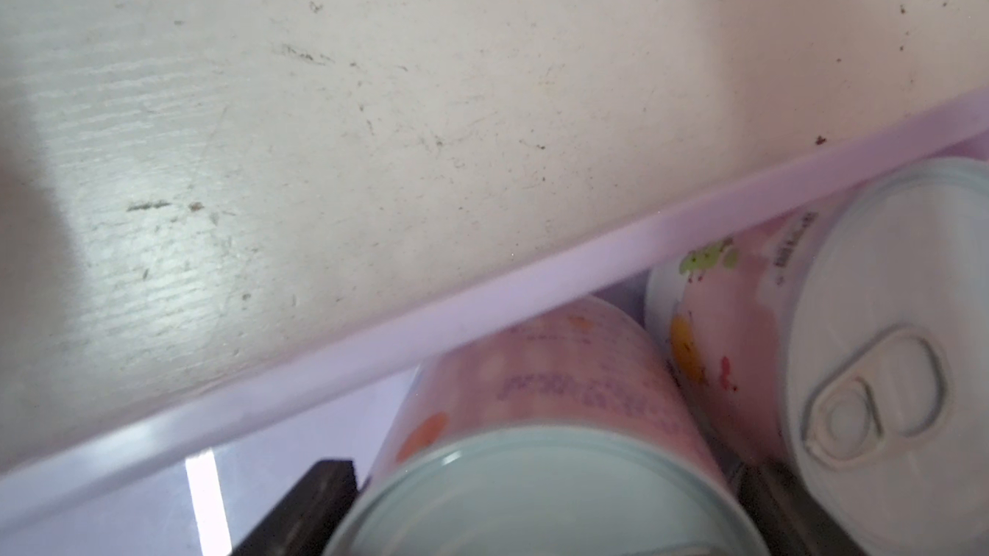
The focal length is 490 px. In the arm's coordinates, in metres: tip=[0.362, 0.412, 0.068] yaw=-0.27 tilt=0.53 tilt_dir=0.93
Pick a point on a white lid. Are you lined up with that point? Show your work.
White lid: at (946, 343)
Going straight down, the gripper lands at: (560, 490)
Error right in the image ≈ 0.071 m
Error up in the image ≈ 0.027 m
Image right, in the arm's axes = (cos(yaw), sin(yaw)) = (cos(-0.27), sin(-0.27)) = (0.964, -0.267)
Image up, in the arm's axes = (-sin(yaw), cos(yaw)) = (0.267, 0.964)
Move = error right · image right + error up · image up = 0.071 · (0.964, -0.267) + 0.027 · (0.267, 0.964) = (0.076, 0.007) m
New position = tip + move = (0.362, 0.412) + (0.076, 0.007) = (0.438, 0.419) m
Length of the move = √(0.076² + 0.007²) = 0.076 m
Lined up (within 0.02 m)? 0.076 ≥ 0.02, so no
